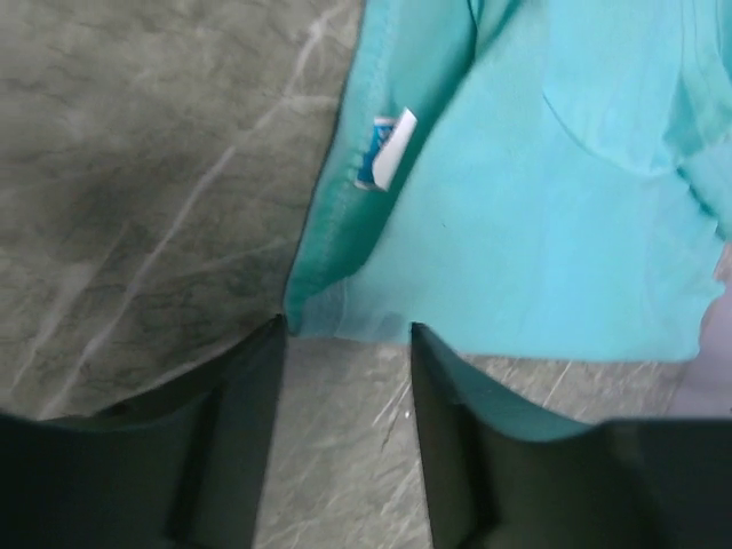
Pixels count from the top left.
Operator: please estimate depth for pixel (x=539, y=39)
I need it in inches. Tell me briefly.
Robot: Pixel (x=539, y=39) lies at roughly 6.5 inches from the camera.
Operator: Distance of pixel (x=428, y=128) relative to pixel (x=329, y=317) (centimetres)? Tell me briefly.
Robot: From pixel (x=329, y=317) to pixel (x=428, y=128) it is 7.4 centimetres.
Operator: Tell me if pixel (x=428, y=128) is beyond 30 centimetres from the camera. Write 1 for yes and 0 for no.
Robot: 0
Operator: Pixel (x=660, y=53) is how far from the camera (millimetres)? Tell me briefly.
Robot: The camera is separated from pixel (x=660, y=53) by 228 millimetres.
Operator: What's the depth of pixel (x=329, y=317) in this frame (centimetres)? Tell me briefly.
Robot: Pixel (x=329, y=317) has a depth from the camera of 14.9 centimetres.
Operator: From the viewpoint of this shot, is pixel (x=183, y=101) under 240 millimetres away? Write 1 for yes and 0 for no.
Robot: 1
